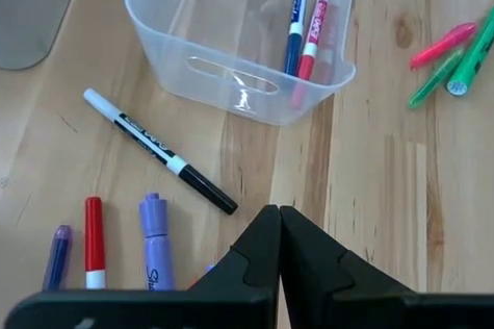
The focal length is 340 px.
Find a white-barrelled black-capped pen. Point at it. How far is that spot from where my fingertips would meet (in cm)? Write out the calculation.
Where the fingertips would meet: pixel (284, 225), depth ≈ 11.0 cm
White-barrelled black-capped pen: pixel (160, 153), depth ≈ 23.5 cm
Ahead = object depth − fingertip depth = 23.5 − 11.0 = 12.5 cm
Right of the fingertips ≈ -7.5 cm
Down from the fingertips ≈ -2.8 cm
Straight-line distance = √(ahead² + right² + down²) = √(12.5² + (-7.5)² + (-2.8)²) = 14.8 cm
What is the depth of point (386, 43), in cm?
31.4
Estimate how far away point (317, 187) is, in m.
0.261
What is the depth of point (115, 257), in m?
0.220
